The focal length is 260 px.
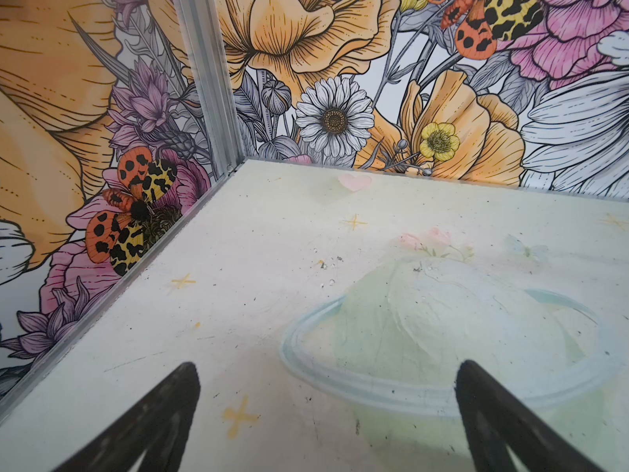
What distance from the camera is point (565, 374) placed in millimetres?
191

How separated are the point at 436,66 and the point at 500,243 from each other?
234mm

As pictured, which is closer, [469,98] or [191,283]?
[191,283]

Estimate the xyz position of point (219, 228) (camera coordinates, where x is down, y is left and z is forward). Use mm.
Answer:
(-9, 115, 330)

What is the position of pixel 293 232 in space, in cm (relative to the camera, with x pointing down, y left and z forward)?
(-0.5, 2.5, 31.9)

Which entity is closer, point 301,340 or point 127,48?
point 301,340

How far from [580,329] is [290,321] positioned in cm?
24.7

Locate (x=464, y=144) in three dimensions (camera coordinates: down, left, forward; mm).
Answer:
(-133, -232, 394)

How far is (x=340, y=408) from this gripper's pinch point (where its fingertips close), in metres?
0.109

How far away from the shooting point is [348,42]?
358 millimetres

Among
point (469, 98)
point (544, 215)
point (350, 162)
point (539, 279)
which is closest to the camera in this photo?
point (539, 279)

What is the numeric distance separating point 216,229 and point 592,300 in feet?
1.290

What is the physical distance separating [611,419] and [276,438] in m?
0.222

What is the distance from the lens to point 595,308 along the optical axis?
228mm

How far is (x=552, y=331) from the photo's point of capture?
215 millimetres

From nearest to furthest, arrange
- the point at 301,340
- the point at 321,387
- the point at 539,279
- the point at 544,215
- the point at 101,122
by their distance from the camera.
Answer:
the point at 321,387 → the point at 301,340 → the point at 539,279 → the point at 101,122 → the point at 544,215

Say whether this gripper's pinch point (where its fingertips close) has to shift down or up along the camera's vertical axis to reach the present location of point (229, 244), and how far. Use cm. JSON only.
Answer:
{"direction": "up", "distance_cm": 3.9}

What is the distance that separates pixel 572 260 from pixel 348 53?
1.193 ft

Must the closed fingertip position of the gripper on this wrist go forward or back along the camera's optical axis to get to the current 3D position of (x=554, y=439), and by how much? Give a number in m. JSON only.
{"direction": "back", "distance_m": 0.037}

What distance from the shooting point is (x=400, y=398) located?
0.186 m

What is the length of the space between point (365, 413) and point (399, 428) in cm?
2.3

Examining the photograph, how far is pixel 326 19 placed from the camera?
349 mm

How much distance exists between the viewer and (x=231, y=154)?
486mm

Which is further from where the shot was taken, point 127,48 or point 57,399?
point 127,48

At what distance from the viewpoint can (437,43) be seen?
0.329 metres

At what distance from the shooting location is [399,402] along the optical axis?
185mm

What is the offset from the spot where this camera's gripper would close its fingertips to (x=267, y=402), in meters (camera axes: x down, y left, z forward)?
(0.060, 0.037, 0.094)
